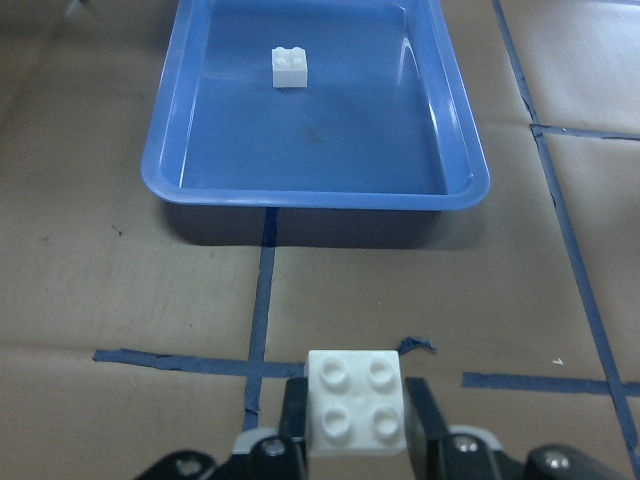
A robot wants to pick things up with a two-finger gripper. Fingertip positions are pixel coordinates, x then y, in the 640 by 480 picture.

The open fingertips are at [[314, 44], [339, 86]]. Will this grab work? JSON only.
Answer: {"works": false, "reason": "misses"}

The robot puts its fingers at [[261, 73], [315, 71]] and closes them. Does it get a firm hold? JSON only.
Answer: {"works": true}

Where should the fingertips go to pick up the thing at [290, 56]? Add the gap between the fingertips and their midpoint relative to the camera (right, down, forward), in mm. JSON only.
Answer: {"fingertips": [[261, 72], [316, 72]], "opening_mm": 53, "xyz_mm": [-32, -162, 449]}

